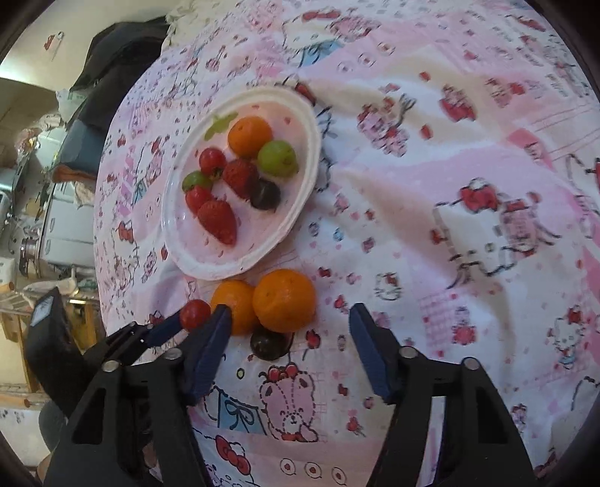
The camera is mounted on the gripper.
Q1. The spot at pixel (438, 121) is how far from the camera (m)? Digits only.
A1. 0.116

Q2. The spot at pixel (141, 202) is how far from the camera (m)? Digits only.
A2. 0.293

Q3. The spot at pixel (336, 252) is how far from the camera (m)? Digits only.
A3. 0.152

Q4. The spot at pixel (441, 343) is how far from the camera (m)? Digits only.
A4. 0.098

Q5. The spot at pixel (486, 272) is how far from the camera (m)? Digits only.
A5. 0.085

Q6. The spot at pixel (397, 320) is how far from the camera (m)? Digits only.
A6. 0.118

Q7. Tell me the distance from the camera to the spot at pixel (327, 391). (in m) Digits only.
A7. 0.127

